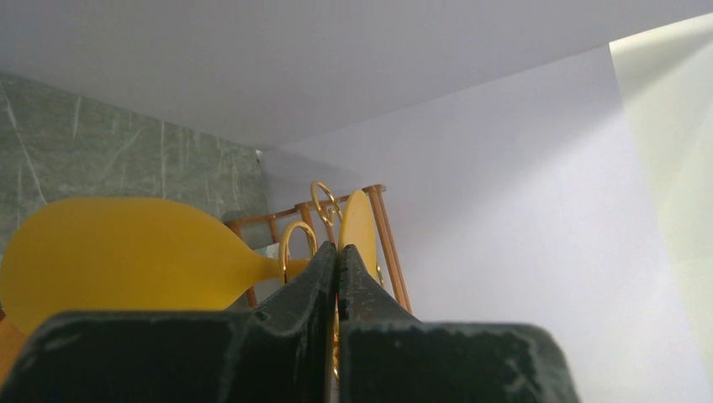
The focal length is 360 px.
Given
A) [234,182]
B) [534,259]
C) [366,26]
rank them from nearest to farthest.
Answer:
[366,26] < [234,182] < [534,259]

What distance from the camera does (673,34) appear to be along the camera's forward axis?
811 millimetres

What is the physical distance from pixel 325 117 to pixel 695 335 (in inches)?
37.88

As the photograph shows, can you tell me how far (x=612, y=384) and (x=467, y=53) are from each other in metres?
0.798

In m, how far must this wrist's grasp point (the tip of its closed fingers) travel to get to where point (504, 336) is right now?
0.118

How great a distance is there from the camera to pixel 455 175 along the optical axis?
0.883 m

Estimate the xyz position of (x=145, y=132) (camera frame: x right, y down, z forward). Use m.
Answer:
(-0.332, -0.114, 0.571)

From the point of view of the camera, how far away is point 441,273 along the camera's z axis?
2.921ft

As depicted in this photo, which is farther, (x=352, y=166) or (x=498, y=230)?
(x=352, y=166)

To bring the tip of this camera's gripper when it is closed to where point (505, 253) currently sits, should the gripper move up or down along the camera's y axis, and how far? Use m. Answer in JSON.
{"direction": "down", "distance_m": 0.100}

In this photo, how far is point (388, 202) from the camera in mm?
917

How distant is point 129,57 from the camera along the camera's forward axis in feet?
1.416

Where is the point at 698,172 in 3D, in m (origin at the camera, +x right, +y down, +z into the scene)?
(0.765, -0.070, 0.802)

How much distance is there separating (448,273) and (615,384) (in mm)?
438

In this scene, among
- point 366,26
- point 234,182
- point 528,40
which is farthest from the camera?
point 234,182

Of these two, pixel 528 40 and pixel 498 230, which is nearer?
pixel 528 40

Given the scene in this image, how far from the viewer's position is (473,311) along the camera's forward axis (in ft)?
2.870

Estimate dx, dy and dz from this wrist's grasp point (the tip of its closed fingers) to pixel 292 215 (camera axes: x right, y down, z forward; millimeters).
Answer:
(-136, 8, 667)

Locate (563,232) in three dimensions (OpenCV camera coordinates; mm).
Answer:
(481, 65, 833)

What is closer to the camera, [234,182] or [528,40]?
[528,40]

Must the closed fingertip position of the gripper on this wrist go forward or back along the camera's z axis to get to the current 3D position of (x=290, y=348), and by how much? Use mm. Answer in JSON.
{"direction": "back", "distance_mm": 104}

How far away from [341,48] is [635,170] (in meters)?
0.713

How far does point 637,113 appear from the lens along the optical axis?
32.44 inches

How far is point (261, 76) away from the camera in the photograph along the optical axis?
56.9 cm

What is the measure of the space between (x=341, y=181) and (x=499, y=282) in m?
0.459

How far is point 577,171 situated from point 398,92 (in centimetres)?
44.8

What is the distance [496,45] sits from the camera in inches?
26.55
